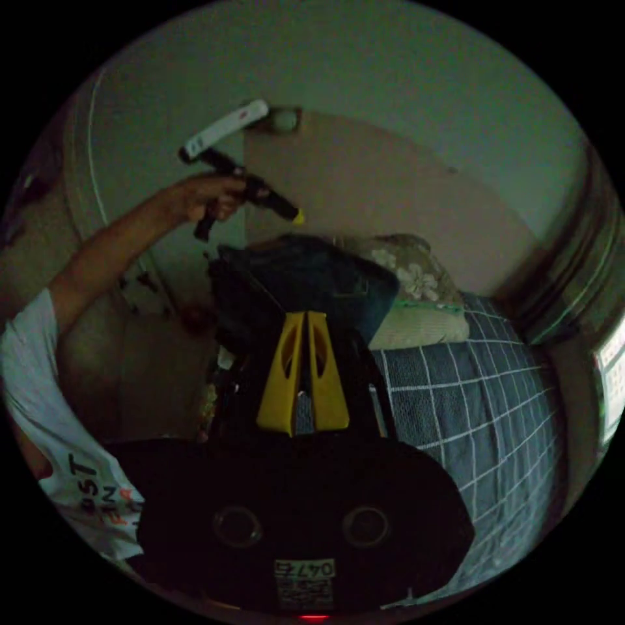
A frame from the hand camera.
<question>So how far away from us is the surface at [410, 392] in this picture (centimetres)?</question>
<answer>around 80.2cm</answer>
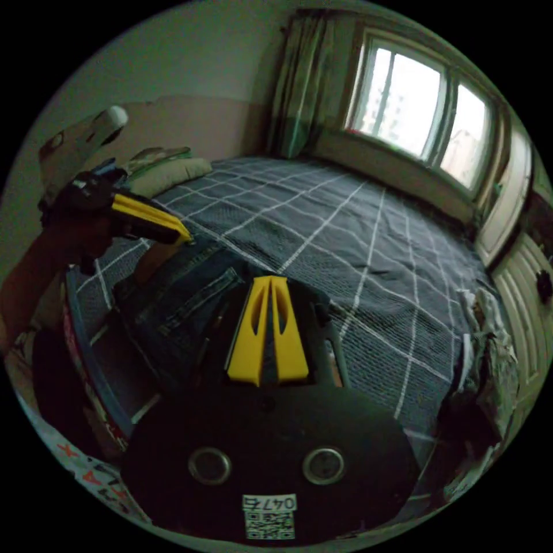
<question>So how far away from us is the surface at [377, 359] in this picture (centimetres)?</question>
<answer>around 36.1cm</answer>
